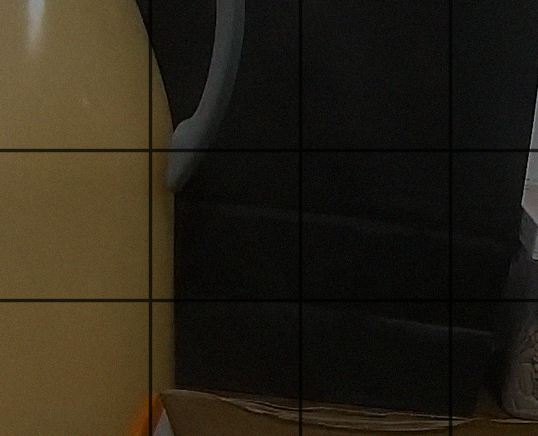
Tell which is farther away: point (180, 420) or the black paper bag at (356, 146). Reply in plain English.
I think the black paper bag at (356, 146).

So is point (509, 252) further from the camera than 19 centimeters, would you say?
yes

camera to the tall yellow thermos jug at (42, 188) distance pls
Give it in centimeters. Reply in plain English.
24.7 centimeters or so.

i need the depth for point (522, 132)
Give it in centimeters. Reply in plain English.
It's roughly 35.3 centimeters from the lens.

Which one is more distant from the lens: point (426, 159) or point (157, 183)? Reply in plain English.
It's point (426, 159).

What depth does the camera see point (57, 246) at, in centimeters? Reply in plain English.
Point (57, 246) sits about 25.6 centimeters away.

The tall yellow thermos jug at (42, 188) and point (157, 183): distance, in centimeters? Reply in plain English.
That's roughly 5.7 centimeters.

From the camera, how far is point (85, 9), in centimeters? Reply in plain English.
The depth is 25.4 centimeters.

